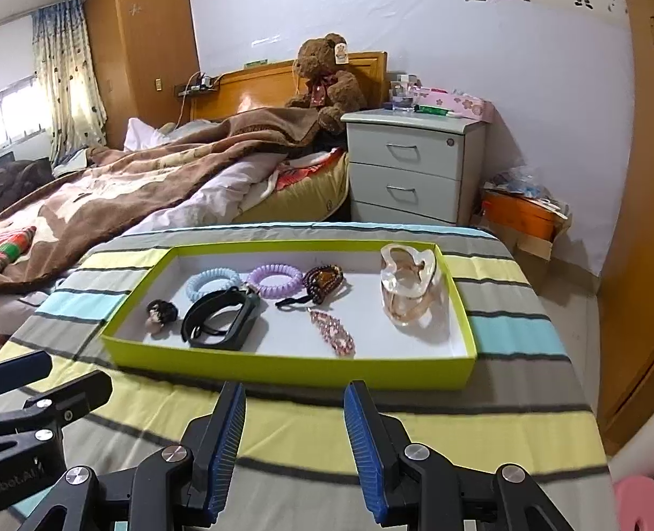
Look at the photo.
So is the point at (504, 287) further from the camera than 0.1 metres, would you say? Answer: Yes
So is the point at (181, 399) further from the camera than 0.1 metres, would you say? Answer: Yes
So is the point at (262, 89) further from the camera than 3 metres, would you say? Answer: No
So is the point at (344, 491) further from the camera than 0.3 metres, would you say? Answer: No
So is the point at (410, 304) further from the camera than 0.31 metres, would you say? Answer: No
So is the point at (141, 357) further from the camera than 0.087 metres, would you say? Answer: Yes
